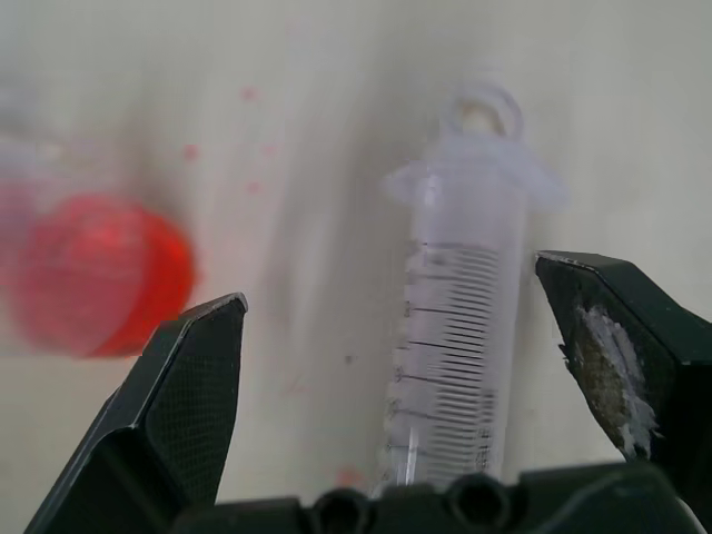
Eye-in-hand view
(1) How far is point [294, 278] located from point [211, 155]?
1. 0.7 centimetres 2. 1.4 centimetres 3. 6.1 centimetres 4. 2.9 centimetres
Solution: 3
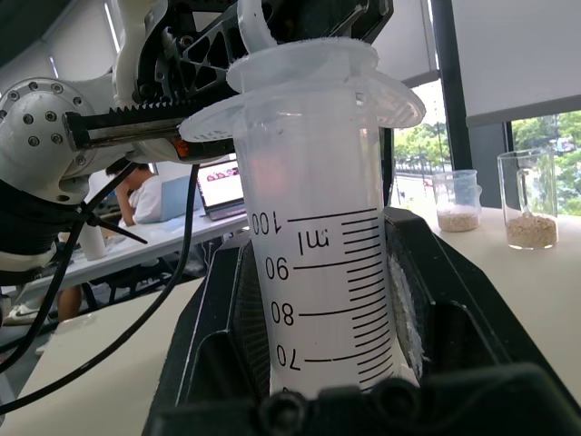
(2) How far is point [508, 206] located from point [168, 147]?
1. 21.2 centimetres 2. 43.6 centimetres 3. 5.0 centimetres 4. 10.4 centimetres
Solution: 2
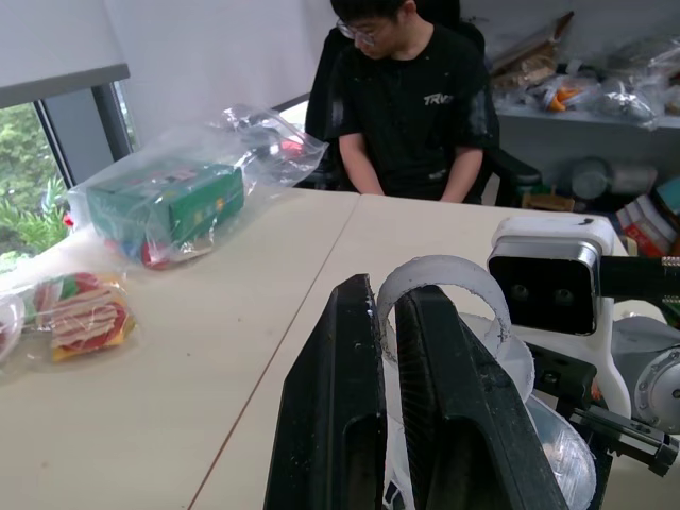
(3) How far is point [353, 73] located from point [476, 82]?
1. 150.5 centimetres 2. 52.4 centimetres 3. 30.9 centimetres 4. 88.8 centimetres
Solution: 3
